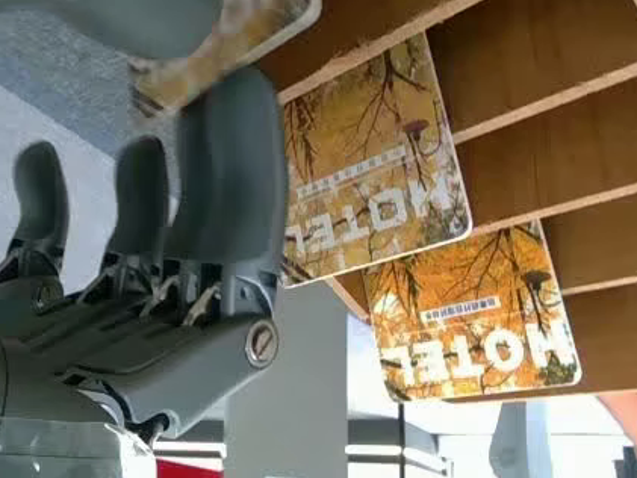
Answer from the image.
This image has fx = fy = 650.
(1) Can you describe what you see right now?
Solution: I see the dark grey fingers of a robotic hand beside a wooden rack holding cards printed with the word MOTEL over autumn trees, with a bright room behind.
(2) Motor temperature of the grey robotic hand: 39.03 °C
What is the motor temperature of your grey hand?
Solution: The motor temperature of the grey hand is 39.03 °C.
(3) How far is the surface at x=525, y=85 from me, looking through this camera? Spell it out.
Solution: one hundred sixty-four millimetres
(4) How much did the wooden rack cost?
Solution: I can't tell from the image.
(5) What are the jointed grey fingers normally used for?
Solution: Grasping and holding objects.
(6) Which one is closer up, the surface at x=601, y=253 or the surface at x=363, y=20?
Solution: the surface at x=363, y=20
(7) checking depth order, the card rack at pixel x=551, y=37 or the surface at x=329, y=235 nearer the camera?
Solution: the card rack at pixel x=551, y=37
